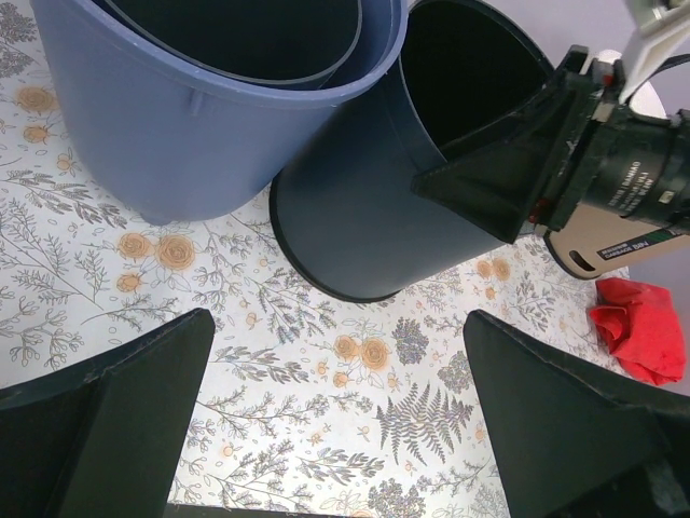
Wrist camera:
The z-distance from the camera to the navy container at x=356, y=216 is 381 millimetres.
The straight-line distance between the mat at x=337, y=315 and the surface at x=617, y=241 is 491 millimetres.
Between the mat at x=337, y=315 and the surface at x=544, y=199, the object deeper in the scene is the mat at x=337, y=315.
The nearer to the camera, of the surface at x=320, y=60 and the surface at x=544, y=219, is the surface at x=544, y=219.
The straight-line distance between the surface at x=544, y=199 and the navy container at x=356, y=216 is 170 millimetres.
